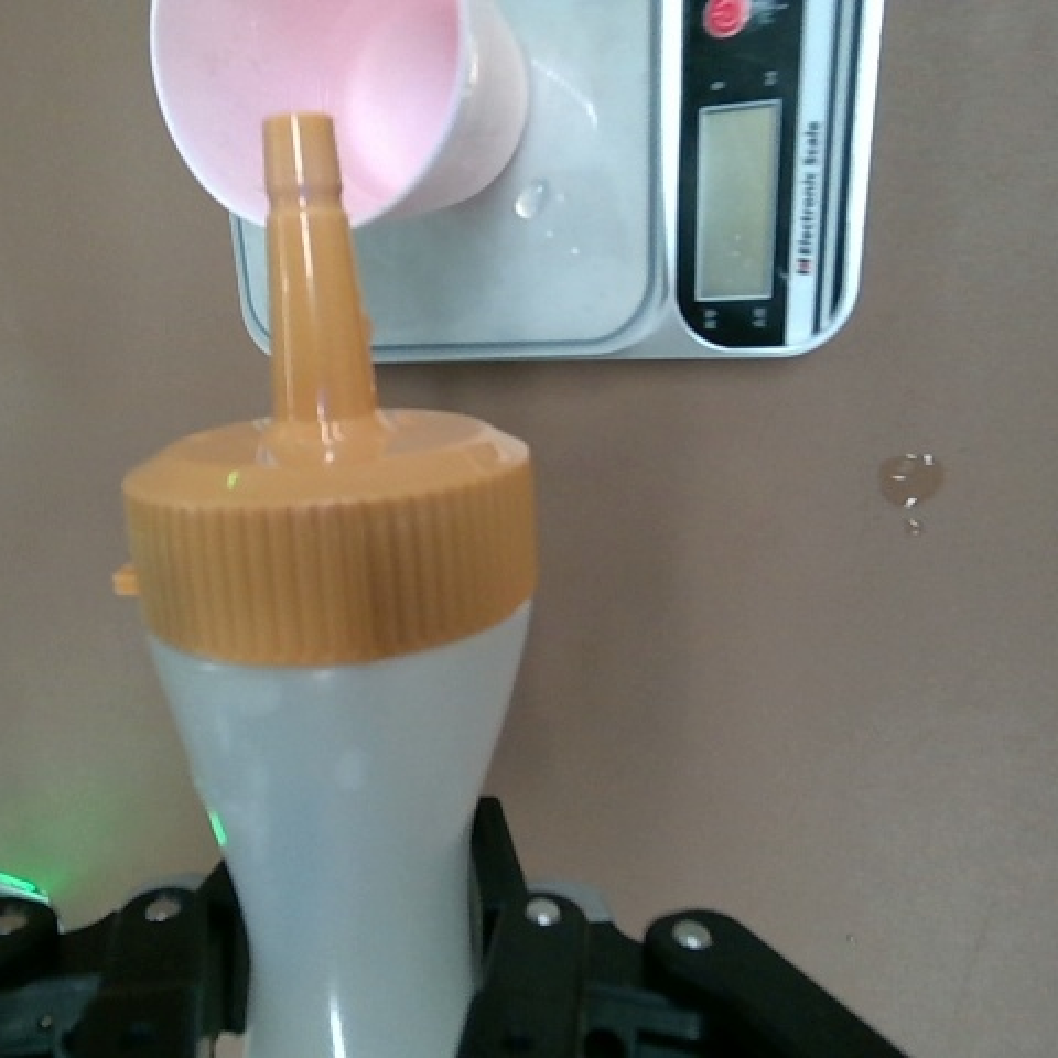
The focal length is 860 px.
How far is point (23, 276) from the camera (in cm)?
37.9
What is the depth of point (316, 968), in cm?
11.2
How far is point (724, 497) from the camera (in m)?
0.299
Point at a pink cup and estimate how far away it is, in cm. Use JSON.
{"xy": [419, 78], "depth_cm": 25.4}
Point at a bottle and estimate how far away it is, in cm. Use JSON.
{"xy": [336, 560], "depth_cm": 9.2}
